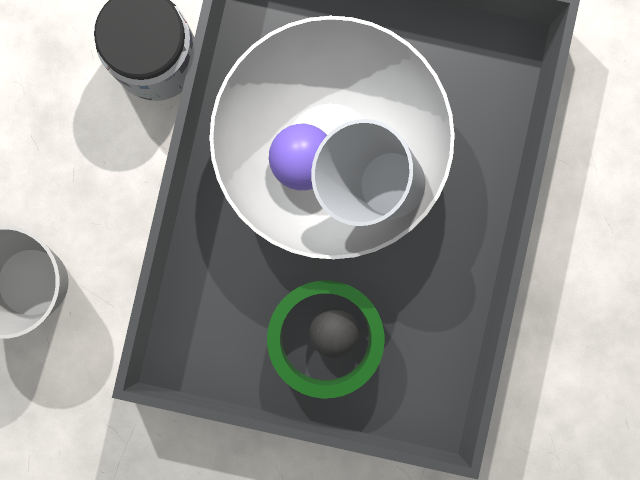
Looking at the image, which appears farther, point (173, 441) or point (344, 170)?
point (173, 441)

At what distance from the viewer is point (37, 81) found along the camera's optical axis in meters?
0.896

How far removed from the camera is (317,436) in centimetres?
80.9

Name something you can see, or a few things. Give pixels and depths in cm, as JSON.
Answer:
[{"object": "cup", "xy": [366, 174], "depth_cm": 85.5}]

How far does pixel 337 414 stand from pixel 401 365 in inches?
2.76

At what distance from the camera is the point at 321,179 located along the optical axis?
79.9cm

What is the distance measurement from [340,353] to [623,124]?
32.3 cm

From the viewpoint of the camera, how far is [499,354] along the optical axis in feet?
2.664

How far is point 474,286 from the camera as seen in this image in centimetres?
88.6

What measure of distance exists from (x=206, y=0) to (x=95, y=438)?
38.7cm

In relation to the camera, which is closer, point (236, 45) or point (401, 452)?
point (401, 452)

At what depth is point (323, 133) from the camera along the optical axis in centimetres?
84.9

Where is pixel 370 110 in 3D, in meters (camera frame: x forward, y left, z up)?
(0.887, -0.044, 0.114)

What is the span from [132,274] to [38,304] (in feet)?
0.280

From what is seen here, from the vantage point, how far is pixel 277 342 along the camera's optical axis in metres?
0.836

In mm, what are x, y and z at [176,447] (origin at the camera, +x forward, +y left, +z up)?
(882, 125, -181)

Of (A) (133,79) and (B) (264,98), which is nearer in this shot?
(A) (133,79)

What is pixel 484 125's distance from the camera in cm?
89.3
